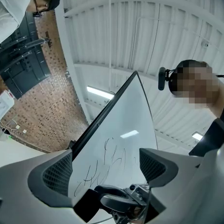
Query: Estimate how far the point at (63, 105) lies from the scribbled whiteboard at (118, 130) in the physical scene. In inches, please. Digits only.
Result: 102.3
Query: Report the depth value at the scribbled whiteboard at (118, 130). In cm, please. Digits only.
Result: 27.4
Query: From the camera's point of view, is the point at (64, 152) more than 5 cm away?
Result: Yes.
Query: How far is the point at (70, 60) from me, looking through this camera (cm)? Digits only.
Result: 179.0
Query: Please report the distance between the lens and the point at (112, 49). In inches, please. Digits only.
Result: 58.8
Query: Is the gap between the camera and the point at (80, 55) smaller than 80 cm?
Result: No.
